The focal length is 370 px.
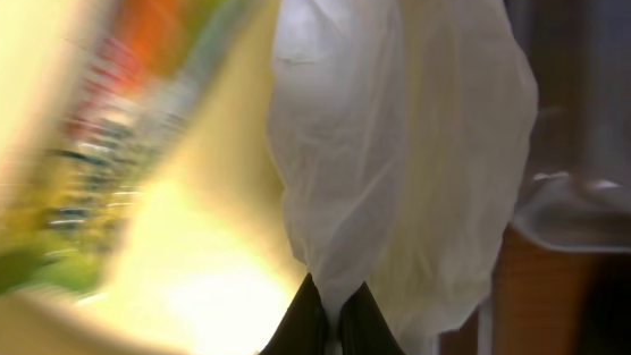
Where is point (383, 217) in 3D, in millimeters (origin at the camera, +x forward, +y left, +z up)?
(115, -21, -12)

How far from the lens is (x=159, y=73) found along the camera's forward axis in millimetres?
118

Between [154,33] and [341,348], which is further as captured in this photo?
[154,33]

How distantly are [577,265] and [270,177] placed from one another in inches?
4.33

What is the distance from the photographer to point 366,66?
11.2 centimetres

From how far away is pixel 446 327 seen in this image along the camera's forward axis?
12.6 centimetres

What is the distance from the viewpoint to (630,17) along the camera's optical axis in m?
0.106

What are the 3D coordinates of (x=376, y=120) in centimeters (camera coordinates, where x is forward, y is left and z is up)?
(11.4, -1.9, 1.8)

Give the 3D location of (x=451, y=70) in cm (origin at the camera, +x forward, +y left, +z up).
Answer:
(11.2, -4.2, 3.3)

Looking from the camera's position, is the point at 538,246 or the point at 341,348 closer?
the point at 341,348

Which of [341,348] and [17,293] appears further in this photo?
[17,293]

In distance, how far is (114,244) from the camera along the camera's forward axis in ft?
0.410

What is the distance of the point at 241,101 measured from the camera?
11.9cm

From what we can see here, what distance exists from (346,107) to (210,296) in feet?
0.255

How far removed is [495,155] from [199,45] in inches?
3.97

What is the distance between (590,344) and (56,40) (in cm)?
20.6

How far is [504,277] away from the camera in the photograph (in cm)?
12.5

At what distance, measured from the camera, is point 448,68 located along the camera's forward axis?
0.112 metres

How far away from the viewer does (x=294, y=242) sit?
0.393ft

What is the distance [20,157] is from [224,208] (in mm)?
67

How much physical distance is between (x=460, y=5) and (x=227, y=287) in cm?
11.7
